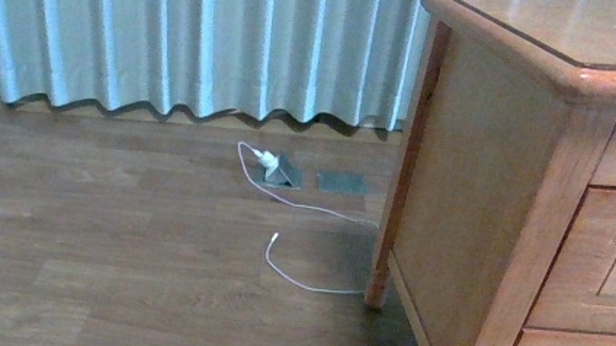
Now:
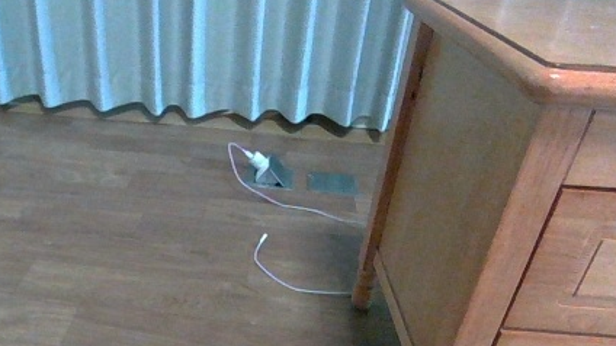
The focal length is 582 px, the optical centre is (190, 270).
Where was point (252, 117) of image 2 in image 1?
[259, 116]
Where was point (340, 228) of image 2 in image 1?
[351, 228]
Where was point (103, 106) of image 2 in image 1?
[111, 105]
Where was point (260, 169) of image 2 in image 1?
[270, 168]
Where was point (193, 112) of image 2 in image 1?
[201, 111]
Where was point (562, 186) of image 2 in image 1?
[589, 186]
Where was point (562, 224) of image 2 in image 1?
[588, 224]
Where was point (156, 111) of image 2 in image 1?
[163, 110]
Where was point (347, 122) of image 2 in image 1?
[355, 122]
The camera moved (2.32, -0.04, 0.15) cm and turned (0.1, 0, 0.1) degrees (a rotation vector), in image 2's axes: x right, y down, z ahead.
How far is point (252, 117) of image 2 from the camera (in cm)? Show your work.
In image 1: (259, 116)
Lens distortion: small
With the camera's turn undone = (259, 116) rotated by (-0.1, 0, -0.1) degrees = (259, 117)
Disparity in x = 259 - 252 = 7 px, too small to triangulate
Depth ≈ 176.6 cm
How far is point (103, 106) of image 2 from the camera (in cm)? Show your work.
In image 1: (111, 105)
Lens distortion: small
With the camera's turn undone = (111, 105) rotated by (-0.1, 0, -0.1) degrees = (111, 106)
Disparity in x = 111 - 103 = 8 px, too small to triangulate
Depth ≈ 178.2 cm
